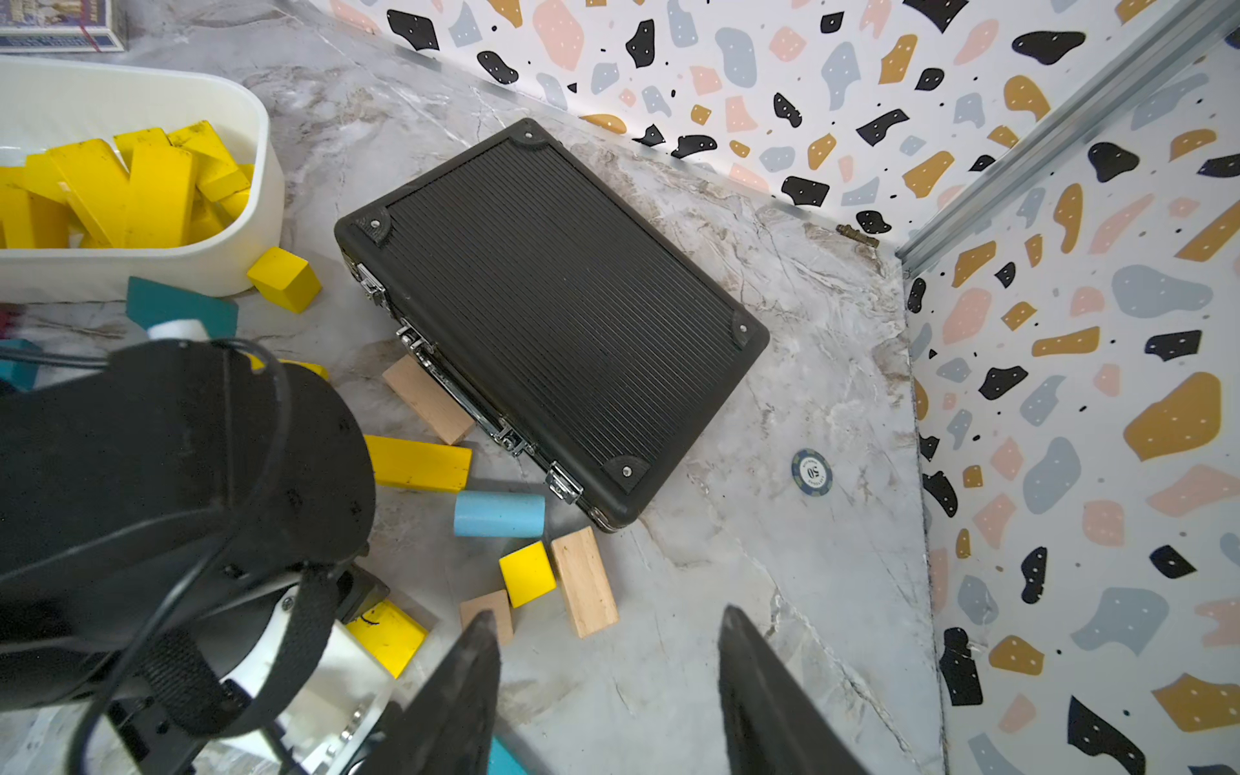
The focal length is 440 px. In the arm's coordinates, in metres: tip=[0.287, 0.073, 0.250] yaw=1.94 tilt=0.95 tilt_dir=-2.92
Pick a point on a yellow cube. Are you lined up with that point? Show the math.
Yellow cube: at (281, 276)
Going straight down, the gripper lands at: (543, 628)
Offset right in the image ≈ -0.215 m
Offset up in the image ≈ 0.216 m
Image right, in the arm's axes = (cos(yaw), sin(yaw)) = (cos(1.94), sin(1.94)) = (-0.361, 0.933)
Image up, in the arm's axes = (-sin(yaw), cos(yaw)) = (-0.933, -0.361)
Move = offset right * image right + offset up * image up = -0.215 * (-0.361, 0.933) + 0.216 * (-0.933, -0.361) = (-0.124, -0.279) m
New position = tip + move = (0.287, 0.073) + (-0.124, -0.279) = (0.163, -0.206) m
Length of the move = sqrt((-0.124)^2 + (-0.279)^2) = 0.305 m
Lined up (within 0.02 m)? 0.305 >= 0.02, so no
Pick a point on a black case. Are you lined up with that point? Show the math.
Black case: at (583, 340)
Going straight down, the gripper lands at: (543, 628)
Offset right in the image ≈ 0.011 m
Offset up in the image ≈ 0.178 m
Image right, in the arm's axes = (cos(yaw), sin(yaw)) = (cos(1.94), sin(1.94)) = (-0.361, 0.933)
Image up, in the arm's axes = (-sin(yaw), cos(yaw)) = (-0.933, -0.361)
Move = offset right * image right + offset up * image up = 0.011 * (-0.361, 0.933) + 0.178 * (-0.933, -0.361) = (-0.170, -0.054) m
New position = tip + move = (0.287, 0.073) + (-0.170, -0.054) = (0.117, 0.019) m
Length of the move = sqrt((-0.170)^2 + (-0.054)^2) = 0.178 m
Lined up (within 0.02 m)? 0.178 >= 0.02, so no
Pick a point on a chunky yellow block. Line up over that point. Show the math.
Chunky yellow block: at (411, 464)
Going straight down, the gripper lands at: (543, 628)
Offset right in the image ≈ -0.102 m
Offset up in the image ≈ 0.096 m
Image right, in the arm's axes = (cos(yaw), sin(yaw)) = (cos(1.94), sin(1.94)) = (-0.361, 0.933)
Image up, in the arm's axes = (-sin(yaw), cos(yaw)) = (-0.933, -0.361)
Move = offset right * image right + offset up * image up = -0.102 * (-0.361, 0.933) + 0.096 * (-0.933, -0.361) = (-0.053, -0.130) m
New position = tip + move = (0.287, 0.073) + (-0.053, -0.130) = (0.234, -0.057) m
Length of the move = sqrt((-0.053)^2 + (-0.130)^2) = 0.140 m
Lined up already (within 0.02 m)? 0.140 >= 0.02, so no
